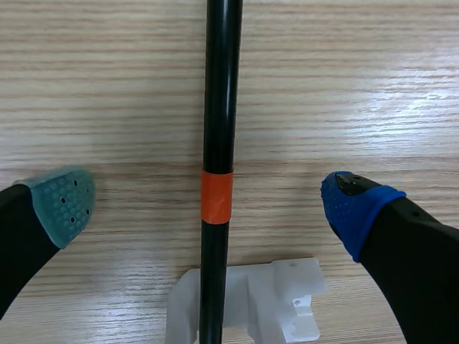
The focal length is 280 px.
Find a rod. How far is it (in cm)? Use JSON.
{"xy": [219, 107], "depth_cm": 10.1}
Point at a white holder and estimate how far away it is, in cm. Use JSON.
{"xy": [247, 302], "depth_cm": 15.5}
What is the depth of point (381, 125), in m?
0.139
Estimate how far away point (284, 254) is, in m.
0.169
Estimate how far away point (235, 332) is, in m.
0.197
